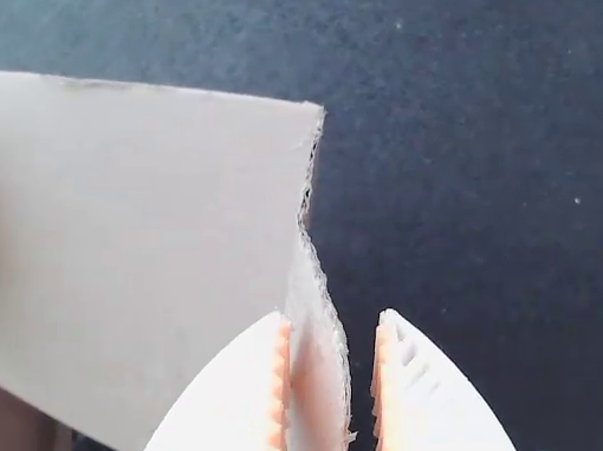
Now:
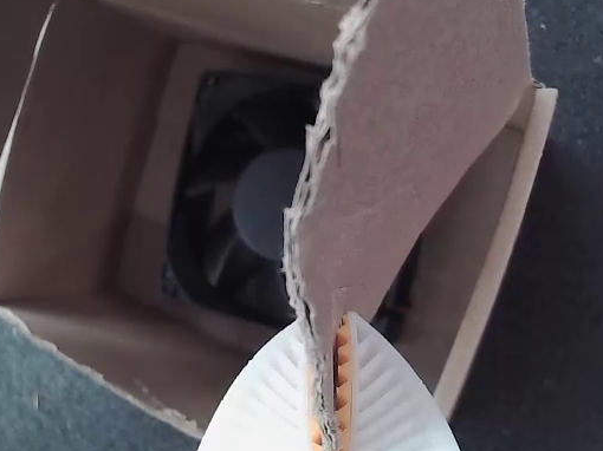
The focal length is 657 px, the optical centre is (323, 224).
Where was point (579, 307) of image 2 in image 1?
out of view
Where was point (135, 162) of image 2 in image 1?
out of view
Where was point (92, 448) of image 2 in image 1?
out of view
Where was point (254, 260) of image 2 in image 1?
out of view
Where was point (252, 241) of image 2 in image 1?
out of view
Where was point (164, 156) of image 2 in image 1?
out of view
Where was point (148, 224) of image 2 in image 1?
out of view
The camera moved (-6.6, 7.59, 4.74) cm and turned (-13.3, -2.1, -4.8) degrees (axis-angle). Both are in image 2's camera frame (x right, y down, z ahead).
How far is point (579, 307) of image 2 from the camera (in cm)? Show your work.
Match in image 1: out of view, so can't triangulate
Estimated depth ≈ 23.5 cm
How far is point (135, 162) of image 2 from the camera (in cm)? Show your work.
Match in image 1: out of view, so can't triangulate
Estimated depth ≈ 28.8 cm
